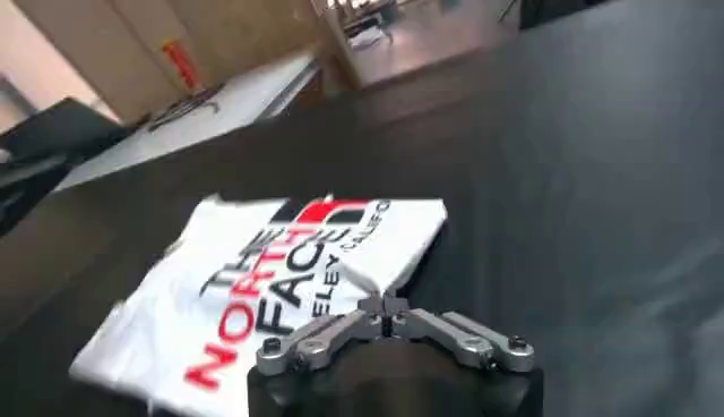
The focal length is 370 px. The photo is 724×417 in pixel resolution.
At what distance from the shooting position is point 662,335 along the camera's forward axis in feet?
0.545

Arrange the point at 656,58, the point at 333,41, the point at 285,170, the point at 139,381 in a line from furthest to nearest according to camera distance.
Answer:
the point at 333,41 → the point at 285,170 → the point at 656,58 → the point at 139,381

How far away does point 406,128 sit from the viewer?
444 millimetres

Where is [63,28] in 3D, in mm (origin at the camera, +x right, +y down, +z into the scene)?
(-1416, -868, 1722)

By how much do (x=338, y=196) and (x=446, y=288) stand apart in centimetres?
18.4

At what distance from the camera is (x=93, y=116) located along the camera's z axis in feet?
4.677

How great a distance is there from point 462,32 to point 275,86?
292.4 cm

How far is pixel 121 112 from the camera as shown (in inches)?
77.08

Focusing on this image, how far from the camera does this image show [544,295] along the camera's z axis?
206 mm

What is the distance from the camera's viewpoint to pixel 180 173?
733 mm

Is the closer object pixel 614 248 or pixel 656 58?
pixel 614 248

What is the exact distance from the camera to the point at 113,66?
1.770 meters

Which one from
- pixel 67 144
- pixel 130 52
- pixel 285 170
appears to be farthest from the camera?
pixel 130 52

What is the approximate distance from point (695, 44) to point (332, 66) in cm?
104.8

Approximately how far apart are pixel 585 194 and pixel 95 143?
175.0 cm

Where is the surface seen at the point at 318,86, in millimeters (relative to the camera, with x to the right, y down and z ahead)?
(-151, -416, 1215)

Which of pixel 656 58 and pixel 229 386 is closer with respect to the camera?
pixel 229 386

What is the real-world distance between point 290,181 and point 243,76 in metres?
1.161

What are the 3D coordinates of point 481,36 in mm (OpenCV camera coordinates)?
(981, -1477, 3076)

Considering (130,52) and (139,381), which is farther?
(130,52)

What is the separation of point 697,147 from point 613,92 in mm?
104

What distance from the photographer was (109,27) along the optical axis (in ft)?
5.332

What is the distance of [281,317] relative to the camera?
0.835 feet
